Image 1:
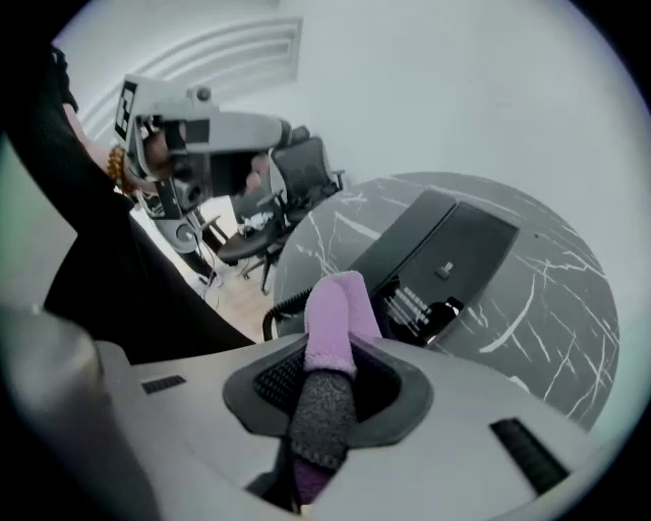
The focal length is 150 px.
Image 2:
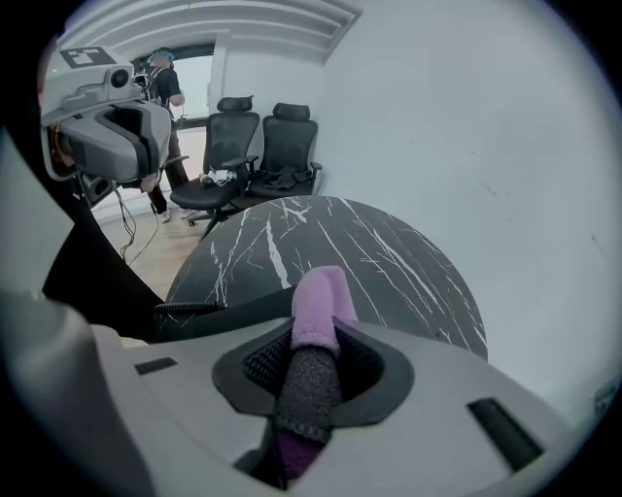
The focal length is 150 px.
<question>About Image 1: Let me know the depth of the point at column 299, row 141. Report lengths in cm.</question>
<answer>I'd estimate 125.8 cm.</answer>
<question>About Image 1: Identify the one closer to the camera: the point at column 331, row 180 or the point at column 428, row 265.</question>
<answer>I'd say the point at column 428, row 265.</answer>
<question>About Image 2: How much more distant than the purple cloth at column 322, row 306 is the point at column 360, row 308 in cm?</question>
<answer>Roughly 17.1 cm.</answer>
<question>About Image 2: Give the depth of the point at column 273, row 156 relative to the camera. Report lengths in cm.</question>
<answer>Close to 122.4 cm.</answer>
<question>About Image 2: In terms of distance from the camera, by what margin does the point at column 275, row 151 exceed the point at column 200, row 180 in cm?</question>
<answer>Depth difference is 29.2 cm.</answer>
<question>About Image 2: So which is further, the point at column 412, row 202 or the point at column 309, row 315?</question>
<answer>The point at column 412, row 202 is deeper.</answer>
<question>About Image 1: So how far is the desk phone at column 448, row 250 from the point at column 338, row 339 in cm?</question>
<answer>They're about 12.7 cm apart.</answer>
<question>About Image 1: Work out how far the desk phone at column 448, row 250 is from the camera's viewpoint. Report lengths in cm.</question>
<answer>Approximately 12.3 cm.</answer>
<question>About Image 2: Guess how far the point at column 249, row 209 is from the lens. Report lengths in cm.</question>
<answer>40.0 cm from the camera.</answer>
